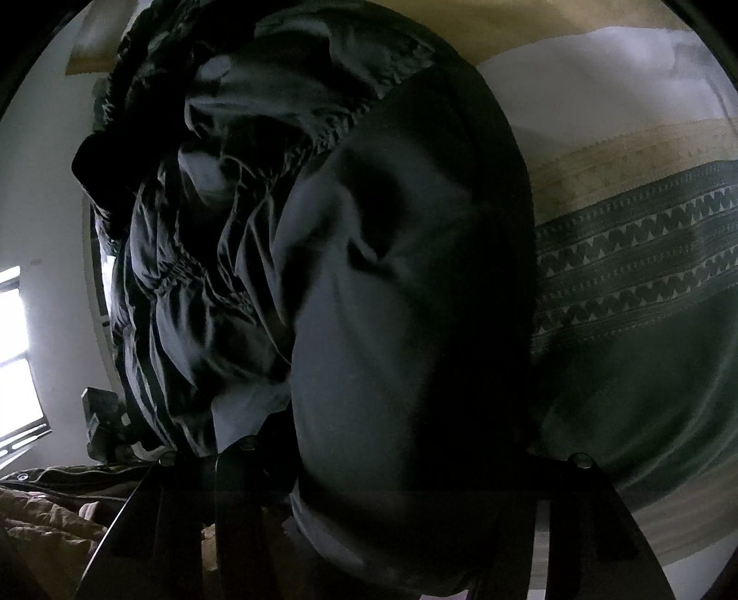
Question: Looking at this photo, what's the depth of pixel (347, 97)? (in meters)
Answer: 0.139

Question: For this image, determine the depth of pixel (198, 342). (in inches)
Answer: 9.3

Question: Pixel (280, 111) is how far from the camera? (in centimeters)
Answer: 15.0

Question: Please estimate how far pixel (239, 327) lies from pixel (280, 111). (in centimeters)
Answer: 17.9

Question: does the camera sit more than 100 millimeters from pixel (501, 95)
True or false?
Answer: True.

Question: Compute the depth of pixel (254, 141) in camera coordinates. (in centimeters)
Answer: 17.0

